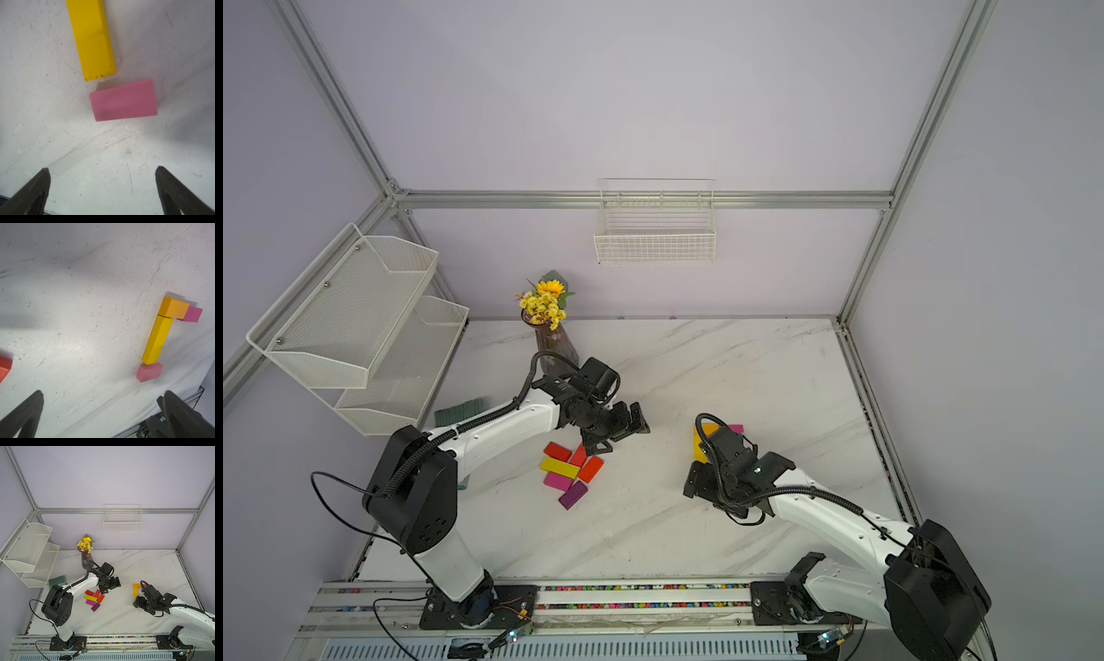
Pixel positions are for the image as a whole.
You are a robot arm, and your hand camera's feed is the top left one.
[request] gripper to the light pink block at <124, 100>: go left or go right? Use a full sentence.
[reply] Compared with the jaws, the light pink block at <124, 100> is off to the right.
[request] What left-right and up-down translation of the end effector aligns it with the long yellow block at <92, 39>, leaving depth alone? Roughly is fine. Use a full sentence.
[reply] The horizontal and vertical correction to target the long yellow block at <92, 39> is 9 millimeters to the left and 89 millimeters up.
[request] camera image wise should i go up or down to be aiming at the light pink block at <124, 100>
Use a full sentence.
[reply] Seen from the hand camera, aiming at the light pink block at <124, 100> calls for a shift up.
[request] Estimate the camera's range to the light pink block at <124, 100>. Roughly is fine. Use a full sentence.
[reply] Measured from the camera, the light pink block at <124, 100> is 111 millimeters away.
